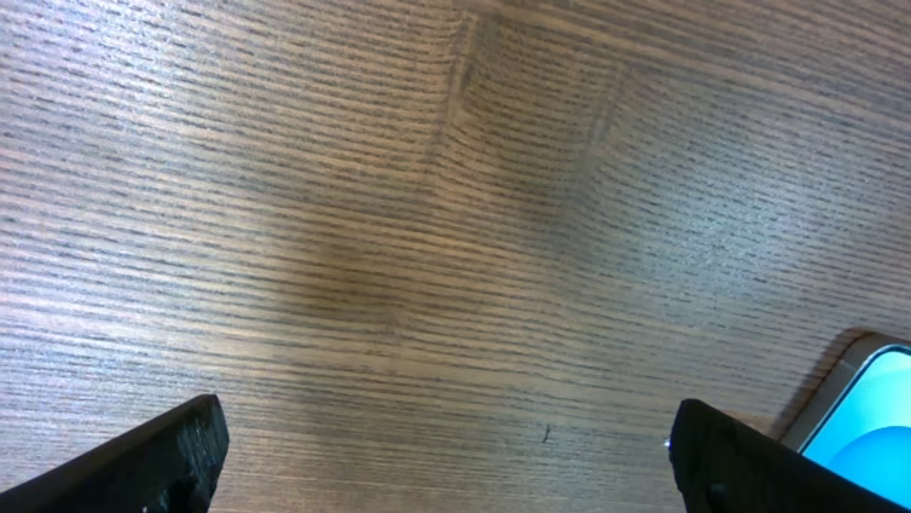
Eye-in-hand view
Distance, please: fingertips to the phone. Report lengths in centimetres.
It's 15 cm.
